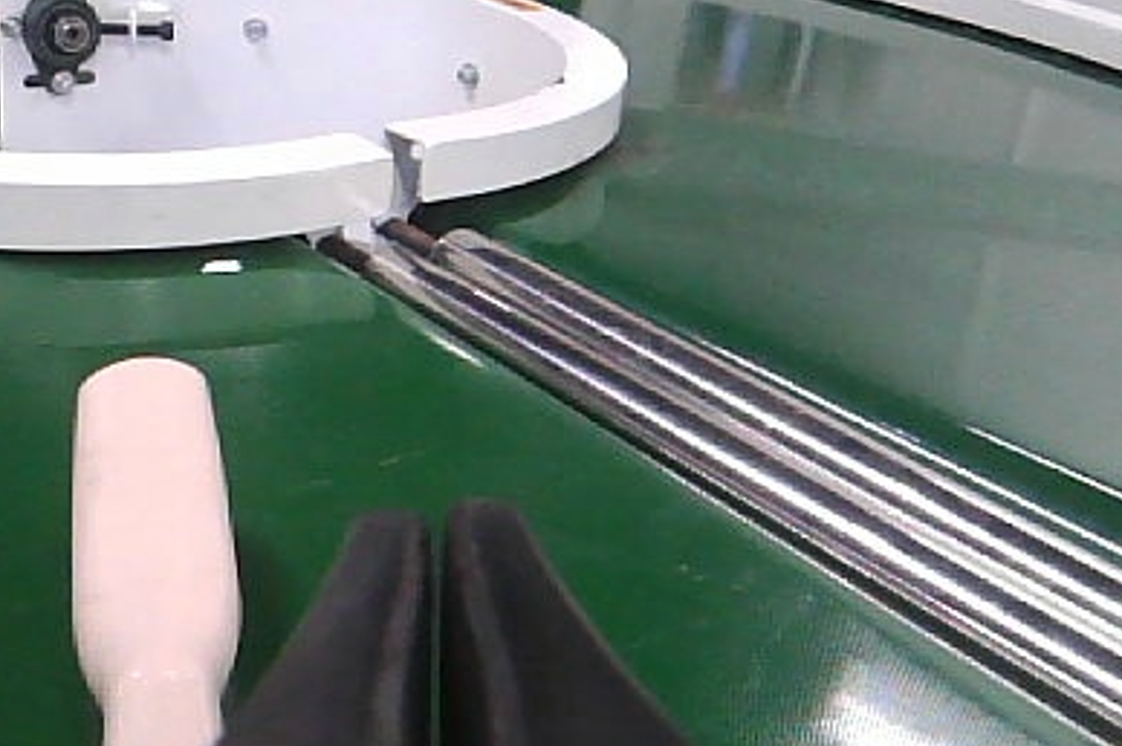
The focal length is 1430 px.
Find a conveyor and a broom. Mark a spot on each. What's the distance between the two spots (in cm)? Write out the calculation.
Conveyor: pixel (281, 206), depth ≈ 66.7 cm
Broom: pixel (154, 545), depth ≈ 34.3 cm
Offset in the image plane ≈ 9.2 cm
Depth offset = 66.7 - 34.3 = 32.4 cm
Total distance = √(offset in the image plane² + depth offset²) = √(9.2² + 32.4²) = 33.7 cm
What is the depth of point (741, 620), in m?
0.426
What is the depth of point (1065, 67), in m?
1.207
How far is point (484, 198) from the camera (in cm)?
77.9
